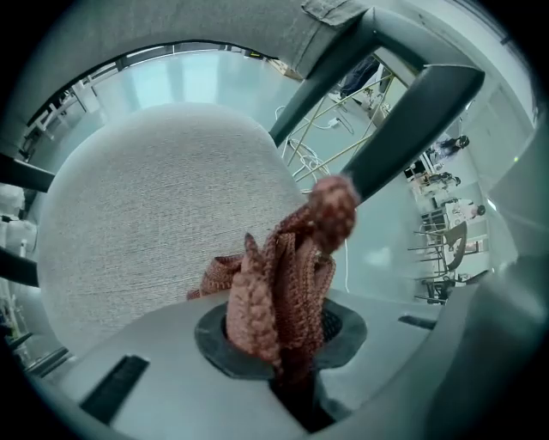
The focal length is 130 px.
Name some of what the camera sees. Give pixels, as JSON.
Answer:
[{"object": "cloth", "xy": [287, 275]}]

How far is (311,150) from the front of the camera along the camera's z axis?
0.83 m
